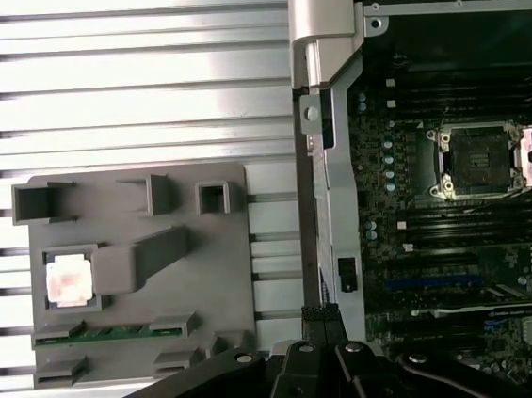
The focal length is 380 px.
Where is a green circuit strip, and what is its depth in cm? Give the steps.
Pixel: (120, 332)
Edge pixels: (43, 338), (179, 328)
Size in pixels = sqrt((179 - 43)^2 + (338 - 328)^2) = 136 px
Actual size: about 12.6 cm
Distance = focal length * actual size / size in pixels = 380 * 12.6 / 136 = 35.2 cm
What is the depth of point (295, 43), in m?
0.23
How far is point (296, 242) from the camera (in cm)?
38.1
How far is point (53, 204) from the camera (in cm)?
37.3
